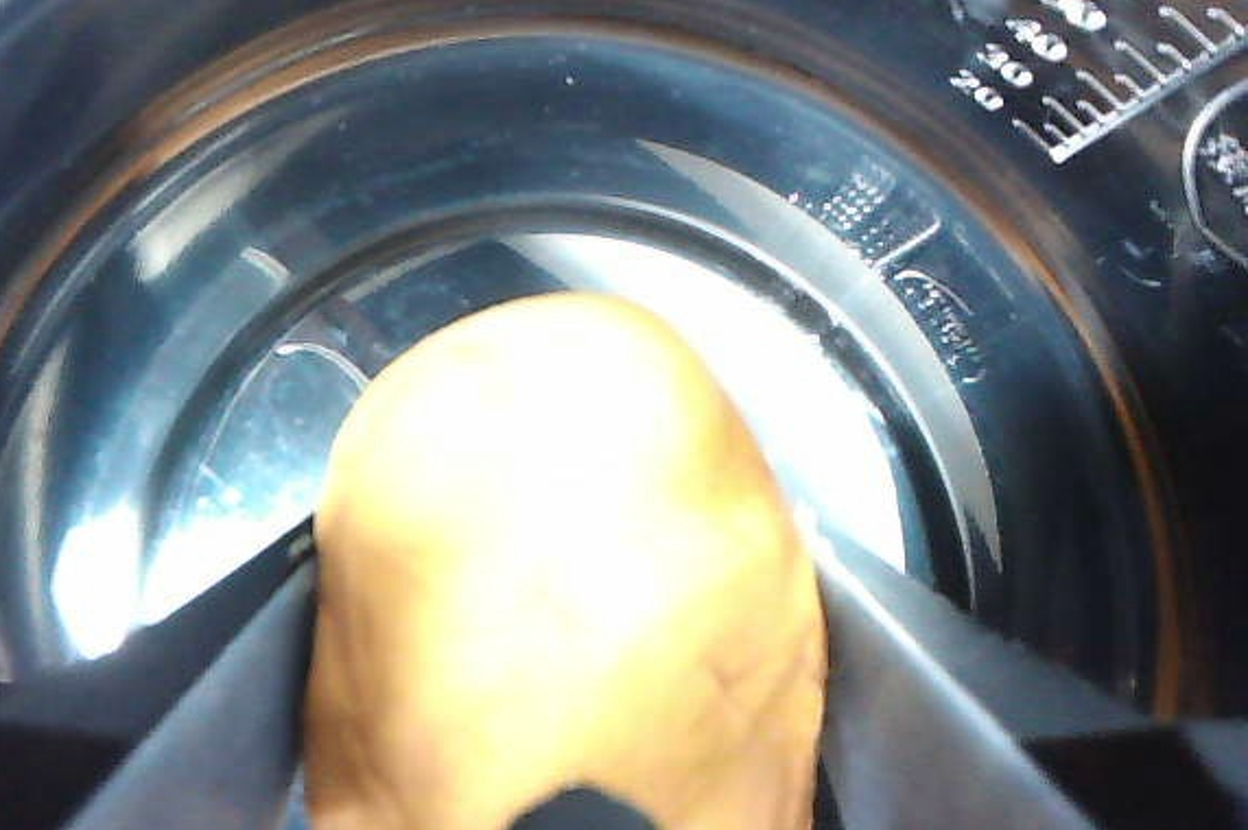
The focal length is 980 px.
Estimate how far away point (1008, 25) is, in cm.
11.9
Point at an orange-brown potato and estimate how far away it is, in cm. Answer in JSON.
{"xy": [571, 599], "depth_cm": 9.1}
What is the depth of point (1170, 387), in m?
0.137
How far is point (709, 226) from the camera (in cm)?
17.3
